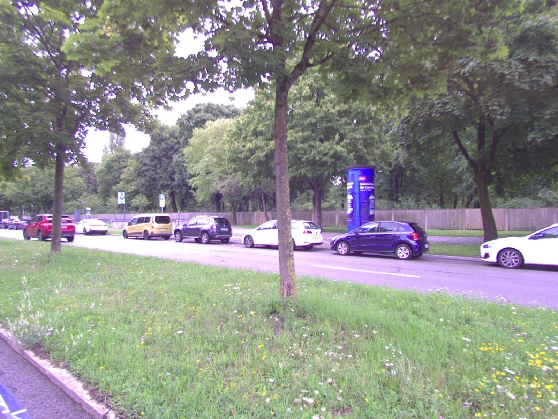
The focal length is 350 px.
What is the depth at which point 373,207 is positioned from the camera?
17.8 metres

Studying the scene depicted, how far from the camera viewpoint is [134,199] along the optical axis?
6889 cm

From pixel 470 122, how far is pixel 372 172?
5.48 m

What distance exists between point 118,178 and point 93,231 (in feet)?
165

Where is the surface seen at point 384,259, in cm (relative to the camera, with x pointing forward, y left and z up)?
(1332, -399, -184)

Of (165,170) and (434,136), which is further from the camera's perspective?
(165,170)

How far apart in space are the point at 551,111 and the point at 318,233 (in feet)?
31.3

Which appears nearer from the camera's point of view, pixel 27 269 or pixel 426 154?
pixel 27 269

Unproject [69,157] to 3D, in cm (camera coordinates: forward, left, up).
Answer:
(939, 578, 139)

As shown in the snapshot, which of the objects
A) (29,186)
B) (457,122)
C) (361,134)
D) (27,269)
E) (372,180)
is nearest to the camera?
(27,269)

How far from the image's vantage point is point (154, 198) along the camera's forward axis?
70.9 metres

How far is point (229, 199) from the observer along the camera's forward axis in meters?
41.5

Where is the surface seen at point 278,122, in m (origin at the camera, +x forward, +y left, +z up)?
(4.53, 0.00, 1.10)

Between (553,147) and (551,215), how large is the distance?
13086mm

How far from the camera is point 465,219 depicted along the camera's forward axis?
3103 centimetres

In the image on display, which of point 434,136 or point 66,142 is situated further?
point 434,136

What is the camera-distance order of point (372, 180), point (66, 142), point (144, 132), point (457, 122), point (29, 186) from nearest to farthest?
point (66, 142) → point (144, 132) → point (457, 122) → point (372, 180) → point (29, 186)

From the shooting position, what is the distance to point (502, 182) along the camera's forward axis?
20630 mm

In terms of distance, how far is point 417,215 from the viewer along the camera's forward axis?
33.3 meters

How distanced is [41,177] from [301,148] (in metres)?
58.6

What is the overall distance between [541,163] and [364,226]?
346 inches

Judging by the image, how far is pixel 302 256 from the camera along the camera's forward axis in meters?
14.1

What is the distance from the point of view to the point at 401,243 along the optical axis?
13353 millimetres
